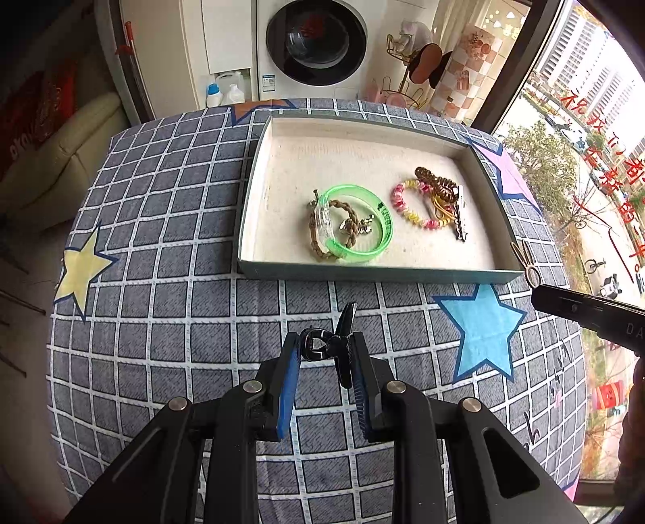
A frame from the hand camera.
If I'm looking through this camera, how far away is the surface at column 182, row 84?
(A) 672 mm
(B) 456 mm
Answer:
A
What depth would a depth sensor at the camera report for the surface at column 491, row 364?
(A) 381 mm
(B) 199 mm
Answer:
B
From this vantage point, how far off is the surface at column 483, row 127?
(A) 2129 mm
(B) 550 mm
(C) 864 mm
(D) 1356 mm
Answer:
C
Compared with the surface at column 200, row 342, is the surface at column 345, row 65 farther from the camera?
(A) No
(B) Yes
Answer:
B
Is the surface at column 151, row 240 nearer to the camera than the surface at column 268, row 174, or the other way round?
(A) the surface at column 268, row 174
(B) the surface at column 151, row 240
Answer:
B
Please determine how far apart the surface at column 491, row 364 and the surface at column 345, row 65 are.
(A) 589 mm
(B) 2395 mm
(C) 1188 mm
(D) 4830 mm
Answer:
C
